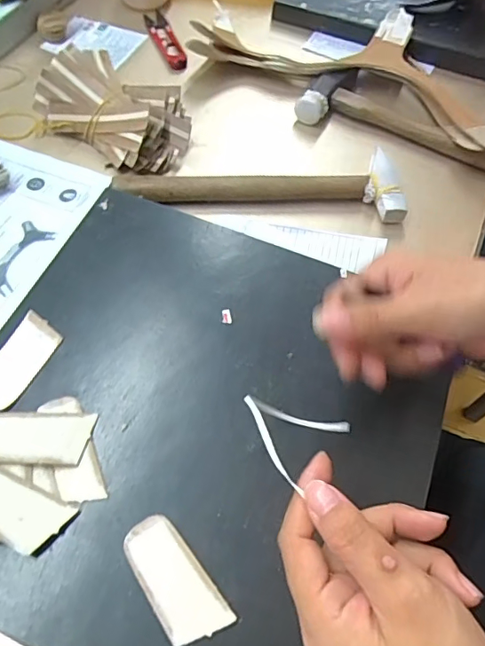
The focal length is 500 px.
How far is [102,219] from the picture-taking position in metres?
0.402

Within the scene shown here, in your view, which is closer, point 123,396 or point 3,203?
point 123,396

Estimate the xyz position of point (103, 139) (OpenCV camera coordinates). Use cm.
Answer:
(-12.8, -16.9, 45.7)

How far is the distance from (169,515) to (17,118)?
413 millimetres

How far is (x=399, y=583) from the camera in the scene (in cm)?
19.4

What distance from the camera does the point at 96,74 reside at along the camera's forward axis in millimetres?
457

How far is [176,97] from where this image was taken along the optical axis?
46.2 centimetres

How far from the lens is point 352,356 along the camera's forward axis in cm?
26.6

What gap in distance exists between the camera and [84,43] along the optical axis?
22.25 inches

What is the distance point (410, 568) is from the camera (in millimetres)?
198

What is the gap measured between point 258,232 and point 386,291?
0.594 feet

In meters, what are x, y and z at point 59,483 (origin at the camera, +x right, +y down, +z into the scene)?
(-0.108, 0.095, 0.294)

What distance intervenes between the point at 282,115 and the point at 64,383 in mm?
364

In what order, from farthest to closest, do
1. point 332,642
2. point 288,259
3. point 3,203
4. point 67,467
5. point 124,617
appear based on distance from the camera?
point 3,203 → point 288,259 → point 67,467 → point 124,617 → point 332,642

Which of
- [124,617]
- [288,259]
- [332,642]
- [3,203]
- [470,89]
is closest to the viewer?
[332,642]

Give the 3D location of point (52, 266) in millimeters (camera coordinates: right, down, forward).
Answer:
(-145, -43, 378)

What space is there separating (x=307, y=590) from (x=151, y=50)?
0.557 m

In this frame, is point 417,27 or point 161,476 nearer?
point 161,476

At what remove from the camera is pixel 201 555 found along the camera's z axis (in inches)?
11.07

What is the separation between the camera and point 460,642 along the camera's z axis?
0.612 feet

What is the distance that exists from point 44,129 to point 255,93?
21.7 centimetres

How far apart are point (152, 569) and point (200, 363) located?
5.07 inches

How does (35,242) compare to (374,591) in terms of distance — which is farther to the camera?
(35,242)
